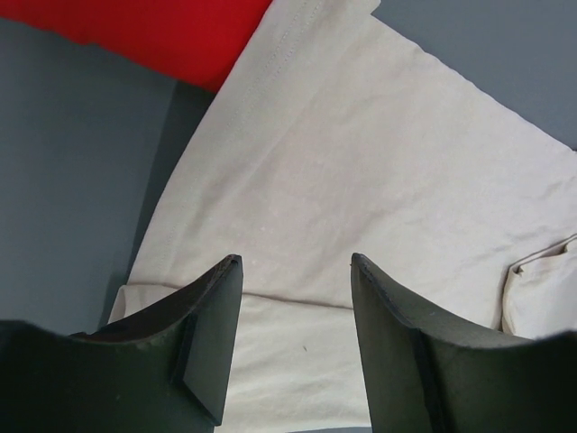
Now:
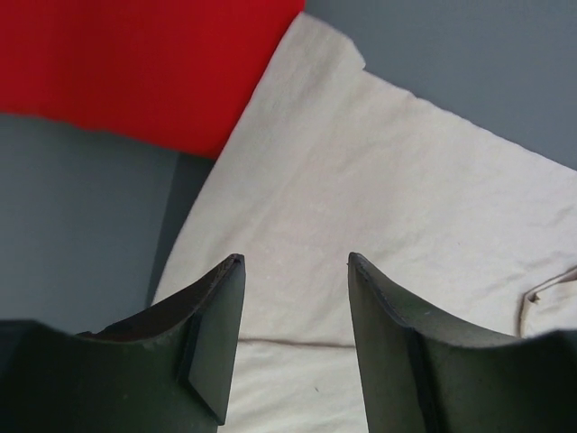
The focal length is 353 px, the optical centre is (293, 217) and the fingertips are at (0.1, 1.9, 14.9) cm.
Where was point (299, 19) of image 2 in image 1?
out of view
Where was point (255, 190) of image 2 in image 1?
[256, 132]
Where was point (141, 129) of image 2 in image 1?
[139, 47]
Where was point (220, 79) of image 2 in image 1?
out of view
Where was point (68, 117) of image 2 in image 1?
[59, 28]
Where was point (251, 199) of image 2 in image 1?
[251, 140]
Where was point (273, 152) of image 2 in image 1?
[278, 89]
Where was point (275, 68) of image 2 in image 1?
out of view
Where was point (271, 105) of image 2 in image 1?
[280, 34]
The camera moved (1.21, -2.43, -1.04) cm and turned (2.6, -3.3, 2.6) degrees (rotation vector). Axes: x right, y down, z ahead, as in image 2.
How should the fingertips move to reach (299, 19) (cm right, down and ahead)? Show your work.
Same point in image 1: out of view, so can't triangulate
Estimated depth ≈ 19.4 cm
Right of the camera = (x − centre x) × depth ÷ focal length = (299 − 293) × 19.4 ÷ 353 = 0.3 cm
Down from the camera = (y − centre y) × depth ÷ focal length = (19 − 217) × 19.4 ÷ 353 = -10.9 cm
From the fingertips = (right, down, depth) − fingertips = (0.3, -10.9, 19.4) − (0.1, 1.9, 14.9) = (0.2, -12.8, 4.5) cm
Between the fingers? no
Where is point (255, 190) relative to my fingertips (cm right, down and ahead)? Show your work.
Same point in image 1: (256, 132)
Lens distortion: small
Corrected for the turn = (256, 132) rotated by (-2.6, 3.3, -2.6) degrees = (273, 150)
Parallax in y = 150 − 190 = -40 px
Pixels from centre = 150 − 217 = -67 px
Depth = (focal length × move down − pixels from centre × move ahead) ÷ parallax = (353 × (-2.43) − (-67) × (-1.04)) ÷ (-40) = (-857.79 − 69.68) ÷ (-40) = -927.47 ÷ (-40) = 23.2 cm
Right of the camera = (x − centre x) × depth ÷ focal length = (255 − 293) × 23.2 ÷ 353 = -2.5 cm
Down from the camera = (y − centre y) × depth ÷ focal length = (190 − 217) × 23.2 ÷ 353 = -1.8 cm
From the fingertips = (right, down, depth) − fingertips = (-2.5, -1.8, 23.2) − (0.1, 1.9, 14.9) = (-2.6, -3.7, 8.3) cm
Between the fingers? no
